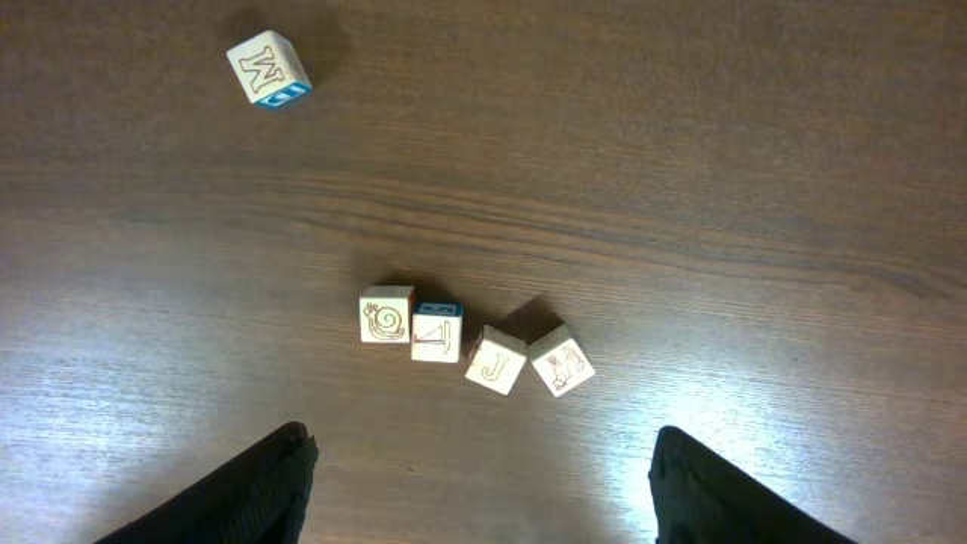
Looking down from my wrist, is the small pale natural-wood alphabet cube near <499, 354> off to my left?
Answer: no
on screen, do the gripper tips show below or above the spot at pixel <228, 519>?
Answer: above
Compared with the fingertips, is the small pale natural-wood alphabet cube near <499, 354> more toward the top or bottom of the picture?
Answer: top
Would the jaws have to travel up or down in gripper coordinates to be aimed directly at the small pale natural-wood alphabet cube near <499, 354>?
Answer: down
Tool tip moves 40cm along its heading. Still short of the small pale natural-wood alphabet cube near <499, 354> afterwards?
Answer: no
